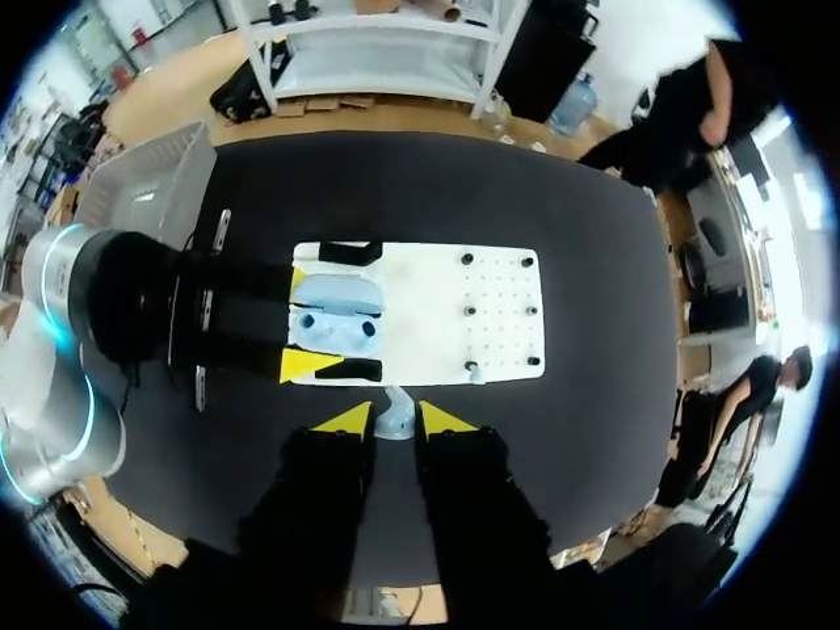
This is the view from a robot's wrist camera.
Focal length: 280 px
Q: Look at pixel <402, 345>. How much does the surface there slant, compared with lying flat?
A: 1°
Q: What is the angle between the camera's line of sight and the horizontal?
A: 79°
